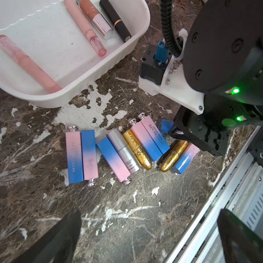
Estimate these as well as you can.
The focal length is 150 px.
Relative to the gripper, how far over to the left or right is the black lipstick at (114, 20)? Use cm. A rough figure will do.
For the black lipstick at (114, 20): 7 cm left.
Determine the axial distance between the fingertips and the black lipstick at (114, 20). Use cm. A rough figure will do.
It's 27 cm.
